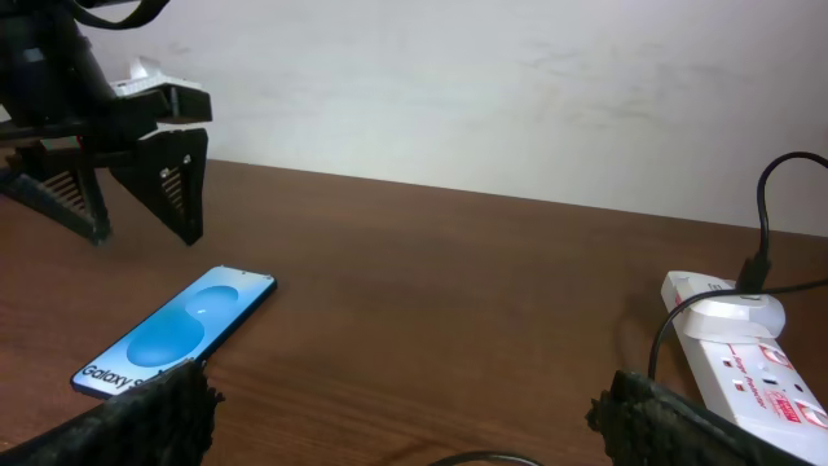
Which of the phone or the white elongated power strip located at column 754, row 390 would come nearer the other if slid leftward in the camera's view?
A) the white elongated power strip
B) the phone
A
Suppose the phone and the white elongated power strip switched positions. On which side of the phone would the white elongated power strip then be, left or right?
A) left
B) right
A
